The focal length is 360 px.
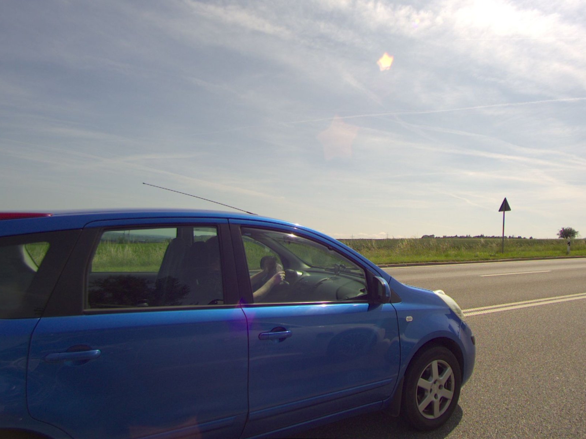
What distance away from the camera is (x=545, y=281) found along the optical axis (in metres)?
9.83

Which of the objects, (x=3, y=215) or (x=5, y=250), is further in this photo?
(x=3, y=215)

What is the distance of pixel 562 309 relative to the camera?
638 cm

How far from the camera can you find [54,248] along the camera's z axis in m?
1.71

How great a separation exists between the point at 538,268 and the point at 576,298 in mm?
6380

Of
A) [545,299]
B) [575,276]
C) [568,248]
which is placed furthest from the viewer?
[568,248]

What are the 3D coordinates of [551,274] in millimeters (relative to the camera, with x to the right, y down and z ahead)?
(8292, 1689, 11279)

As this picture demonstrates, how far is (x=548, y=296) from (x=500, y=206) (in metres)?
13.6

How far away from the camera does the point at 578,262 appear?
1519 centimetres

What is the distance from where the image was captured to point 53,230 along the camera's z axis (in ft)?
6.73

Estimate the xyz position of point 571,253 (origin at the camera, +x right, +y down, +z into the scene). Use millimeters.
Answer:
(16130, 1899, 20313)

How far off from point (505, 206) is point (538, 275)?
9.53 m

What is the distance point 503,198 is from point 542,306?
49.1 ft

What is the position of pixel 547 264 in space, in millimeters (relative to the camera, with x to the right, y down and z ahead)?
(10597, 1795, 14628)

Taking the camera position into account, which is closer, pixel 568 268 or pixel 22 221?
pixel 22 221

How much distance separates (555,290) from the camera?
321 inches

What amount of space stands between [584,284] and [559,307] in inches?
151

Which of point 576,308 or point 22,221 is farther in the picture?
point 576,308

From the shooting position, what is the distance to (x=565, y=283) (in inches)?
377

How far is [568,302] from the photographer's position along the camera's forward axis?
699cm

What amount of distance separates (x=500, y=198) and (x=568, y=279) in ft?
34.2

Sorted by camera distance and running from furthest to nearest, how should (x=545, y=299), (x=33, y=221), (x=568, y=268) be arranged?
(x=568, y=268) > (x=545, y=299) > (x=33, y=221)

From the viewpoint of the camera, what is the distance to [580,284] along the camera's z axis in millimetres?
9262
